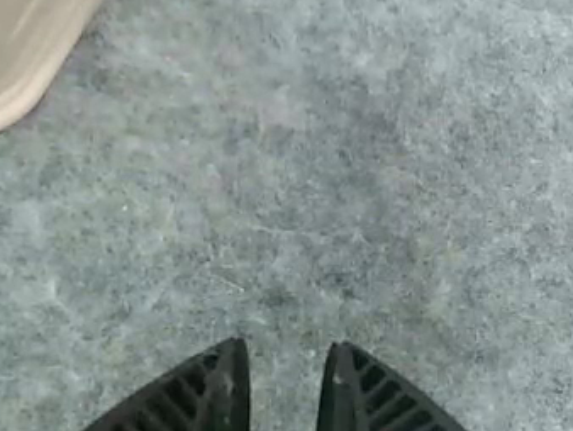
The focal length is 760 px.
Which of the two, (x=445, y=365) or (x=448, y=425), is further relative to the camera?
(x=445, y=365)

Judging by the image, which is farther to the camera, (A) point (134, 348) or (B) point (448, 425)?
(A) point (134, 348)

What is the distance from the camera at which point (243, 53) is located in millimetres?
182

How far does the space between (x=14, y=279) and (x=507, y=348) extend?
111 mm

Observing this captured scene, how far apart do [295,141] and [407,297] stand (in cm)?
4.5

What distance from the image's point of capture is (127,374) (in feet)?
0.500

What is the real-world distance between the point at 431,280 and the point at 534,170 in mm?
45

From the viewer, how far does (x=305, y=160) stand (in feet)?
0.585

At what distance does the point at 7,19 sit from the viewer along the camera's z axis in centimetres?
13.4

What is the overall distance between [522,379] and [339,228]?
0.056m

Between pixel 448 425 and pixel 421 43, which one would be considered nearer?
pixel 448 425

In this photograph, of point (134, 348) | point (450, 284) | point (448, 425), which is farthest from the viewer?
point (450, 284)

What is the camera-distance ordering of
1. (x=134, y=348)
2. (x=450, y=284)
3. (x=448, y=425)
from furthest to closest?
(x=450, y=284) → (x=134, y=348) → (x=448, y=425)

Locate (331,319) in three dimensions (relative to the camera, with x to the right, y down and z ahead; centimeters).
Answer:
(1.0, 2.3, 16.8)

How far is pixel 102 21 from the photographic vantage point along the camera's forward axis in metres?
0.174

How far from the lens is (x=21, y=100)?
159 mm

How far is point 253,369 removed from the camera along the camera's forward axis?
0.160m

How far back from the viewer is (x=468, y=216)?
0.187 metres

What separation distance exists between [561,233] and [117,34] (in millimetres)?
119

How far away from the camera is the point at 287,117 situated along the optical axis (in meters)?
0.180

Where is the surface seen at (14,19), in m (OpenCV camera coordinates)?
(-0.047, -0.034, 0.137)

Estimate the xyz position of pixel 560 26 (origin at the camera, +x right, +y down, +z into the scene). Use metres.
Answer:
(0.077, -0.053, 0.215)

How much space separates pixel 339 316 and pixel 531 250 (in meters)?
0.055
